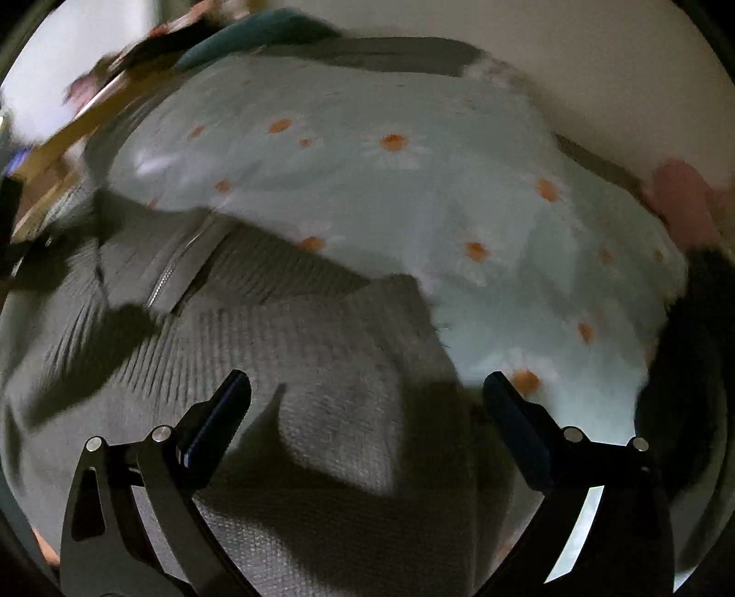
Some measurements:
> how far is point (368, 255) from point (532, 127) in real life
~290 mm
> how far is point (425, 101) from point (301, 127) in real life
~161 mm
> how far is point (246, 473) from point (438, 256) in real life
~219 mm
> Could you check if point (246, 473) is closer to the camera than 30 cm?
yes
